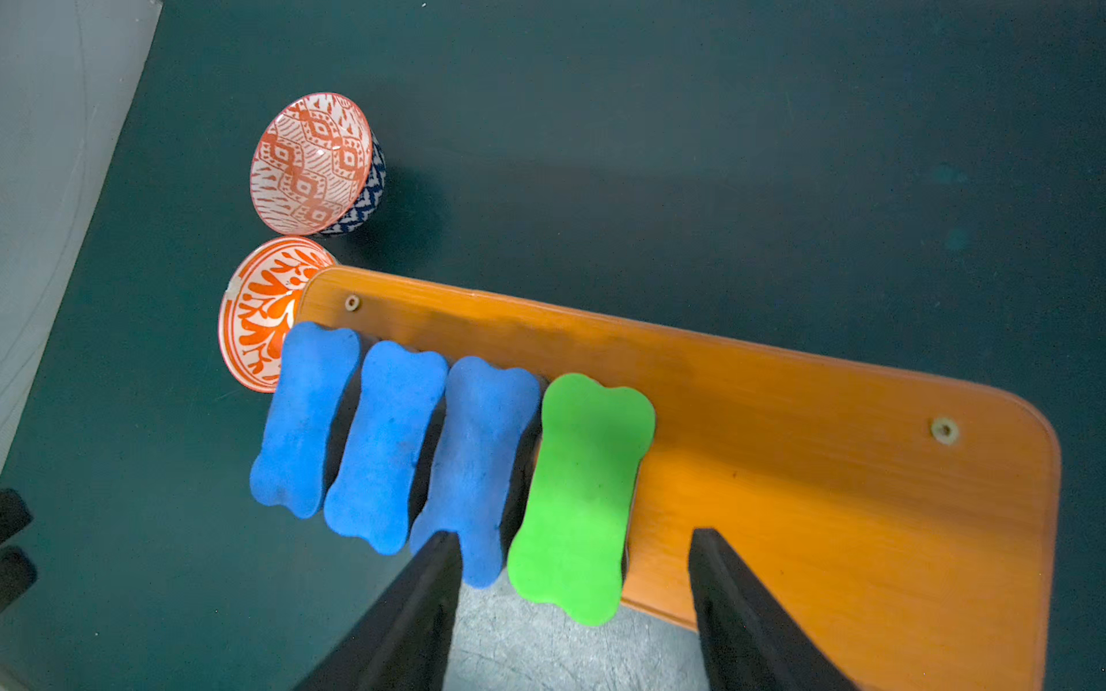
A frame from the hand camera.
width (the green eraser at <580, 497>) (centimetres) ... 4
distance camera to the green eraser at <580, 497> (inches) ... 5
